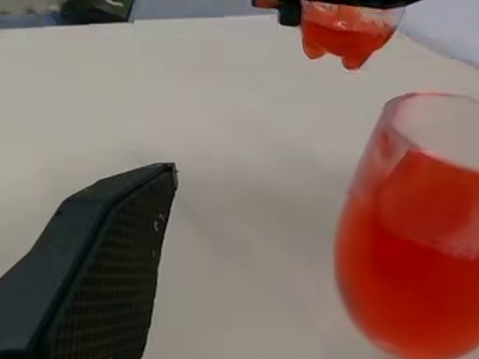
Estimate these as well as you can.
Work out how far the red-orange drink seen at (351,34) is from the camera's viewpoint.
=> The depth is 12.4 in.
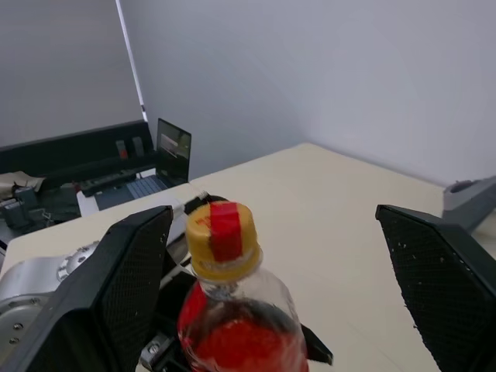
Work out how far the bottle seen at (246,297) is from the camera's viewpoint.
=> The depth is 4.8 in.
